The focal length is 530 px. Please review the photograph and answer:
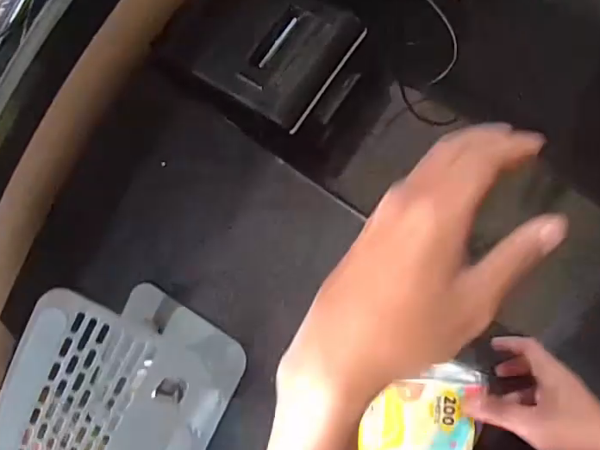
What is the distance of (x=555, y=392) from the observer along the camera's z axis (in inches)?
13.98

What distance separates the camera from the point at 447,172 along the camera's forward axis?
8.88 inches

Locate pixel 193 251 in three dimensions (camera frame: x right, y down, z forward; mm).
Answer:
(-96, 23, 469)

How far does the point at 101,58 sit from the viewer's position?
0.543 m

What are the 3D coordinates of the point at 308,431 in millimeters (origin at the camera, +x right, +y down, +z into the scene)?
(2, 92, 225)

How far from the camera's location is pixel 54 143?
1.793ft

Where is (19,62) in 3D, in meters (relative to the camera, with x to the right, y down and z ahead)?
(-0.179, -0.103, 0.288)

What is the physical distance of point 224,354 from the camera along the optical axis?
425mm

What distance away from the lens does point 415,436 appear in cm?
39.2

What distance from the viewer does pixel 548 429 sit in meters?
0.340

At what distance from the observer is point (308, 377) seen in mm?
223

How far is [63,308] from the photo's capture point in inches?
12.82

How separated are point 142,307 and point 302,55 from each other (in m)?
0.265
